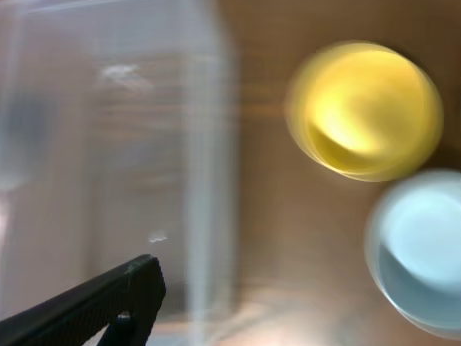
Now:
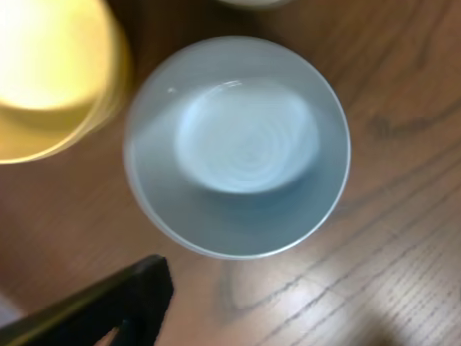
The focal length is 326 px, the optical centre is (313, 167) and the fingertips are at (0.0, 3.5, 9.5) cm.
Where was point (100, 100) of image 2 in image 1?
[385, 166]
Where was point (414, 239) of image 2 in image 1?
out of view
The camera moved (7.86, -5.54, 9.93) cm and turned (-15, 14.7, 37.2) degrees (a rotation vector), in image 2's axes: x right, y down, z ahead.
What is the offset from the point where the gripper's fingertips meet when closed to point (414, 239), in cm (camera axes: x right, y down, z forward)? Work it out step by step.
Same point in image 1: out of view, so can't triangulate
Estimated depth ≈ 23.7 cm
Right of the camera = (x - centre x) * depth / focal length = (414 - 313) * 23.7 / 326 = 7.3 cm
Down from the camera = (y - centre y) * depth / focal length = (239 - 167) * 23.7 / 326 = 5.2 cm
From the fingertips = (right, down, depth) - fingertips = (7.3, 5.2, 23.7) - (0.0, 3.5, 9.5) = (7.3, 1.7, 14.2) cm
Would closing now pinch that exact spot? no
